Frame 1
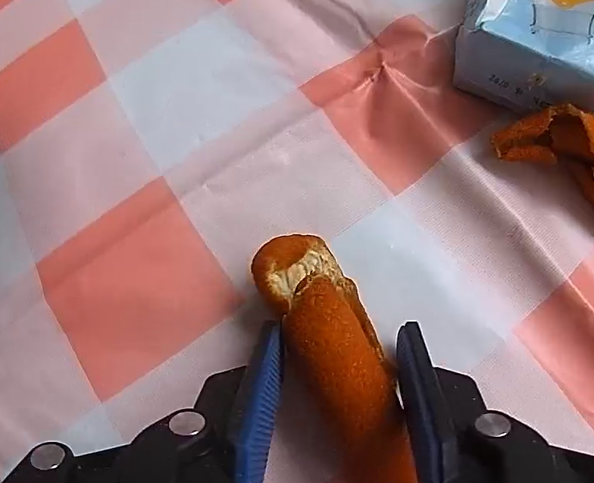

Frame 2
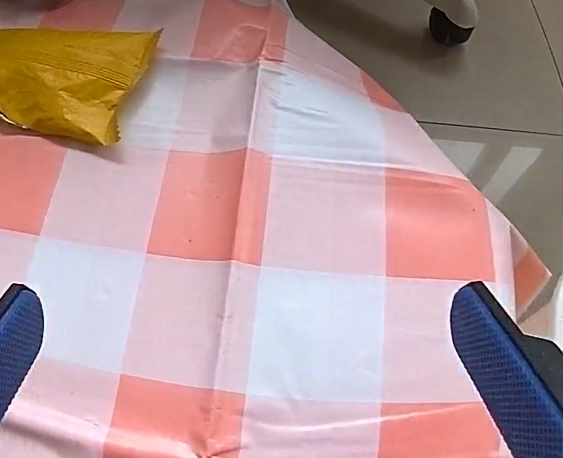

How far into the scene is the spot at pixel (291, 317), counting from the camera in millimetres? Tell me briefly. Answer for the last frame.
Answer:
Looks like 215 millimeters.
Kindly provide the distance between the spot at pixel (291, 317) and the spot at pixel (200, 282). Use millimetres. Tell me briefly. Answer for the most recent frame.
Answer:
I get 43 millimeters.
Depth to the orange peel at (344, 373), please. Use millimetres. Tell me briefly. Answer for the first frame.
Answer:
Roughly 110 millimeters.
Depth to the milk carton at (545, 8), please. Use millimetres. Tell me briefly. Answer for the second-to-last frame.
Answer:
Depth: 131 millimeters.
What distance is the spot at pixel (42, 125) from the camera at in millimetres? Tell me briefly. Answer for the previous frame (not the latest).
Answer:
I'd estimate 169 millimeters.
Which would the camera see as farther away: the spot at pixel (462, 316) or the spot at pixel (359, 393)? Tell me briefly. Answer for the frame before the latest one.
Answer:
That's the spot at pixel (462, 316).
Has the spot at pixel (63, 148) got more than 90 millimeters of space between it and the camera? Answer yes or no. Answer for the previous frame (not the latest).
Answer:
Yes.
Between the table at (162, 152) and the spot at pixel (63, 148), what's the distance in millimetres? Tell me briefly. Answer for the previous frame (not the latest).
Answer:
roughly 45 millimeters
